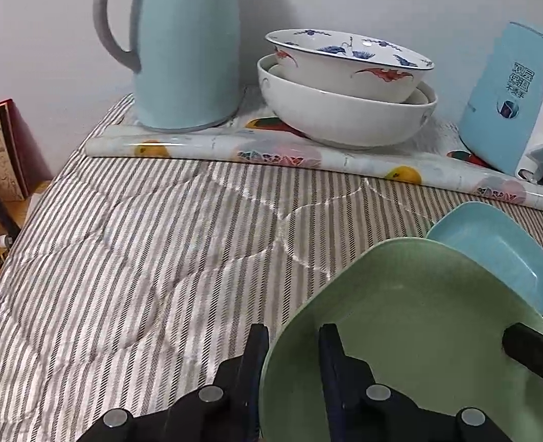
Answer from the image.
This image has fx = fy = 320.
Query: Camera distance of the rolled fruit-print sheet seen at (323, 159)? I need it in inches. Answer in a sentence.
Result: From where the picture was taken, the rolled fruit-print sheet seen at (323, 159) is about 11.1 inches away.
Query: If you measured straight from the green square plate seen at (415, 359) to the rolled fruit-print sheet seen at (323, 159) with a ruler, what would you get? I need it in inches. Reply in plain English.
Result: Straight-line distance, the green square plate seen at (415, 359) to the rolled fruit-print sheet seen at (323, 159): 7.8 inches.
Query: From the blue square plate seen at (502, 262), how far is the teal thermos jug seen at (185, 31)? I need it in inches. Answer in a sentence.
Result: The Euclidean distance from the blue square plate seen at (502, 262) to the teal thermos jug seen at (185, 31) measures 14.2 inches.
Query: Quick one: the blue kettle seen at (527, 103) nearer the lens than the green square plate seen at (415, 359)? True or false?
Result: false
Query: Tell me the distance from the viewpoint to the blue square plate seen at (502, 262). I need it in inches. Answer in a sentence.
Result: In camera coordinates, the blue square plate seen at (502, 262) has a depth of 8.8 inches.
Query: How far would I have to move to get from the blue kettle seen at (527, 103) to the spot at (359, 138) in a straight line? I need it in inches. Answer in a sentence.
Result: The spot at (359, 138) lies at a distance from the blue kettle seen at (527, 103) of about 8.8 inches.
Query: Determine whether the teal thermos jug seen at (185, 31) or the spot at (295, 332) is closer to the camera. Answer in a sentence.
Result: Between the teal thermos jug seen at (185, 31) and the spot at (295, 332), the one more in the foreground is the spot at (295, 332).
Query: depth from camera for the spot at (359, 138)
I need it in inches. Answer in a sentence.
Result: Judging by eye, the spot at (359, 138) is 10.7 inches from the camera.
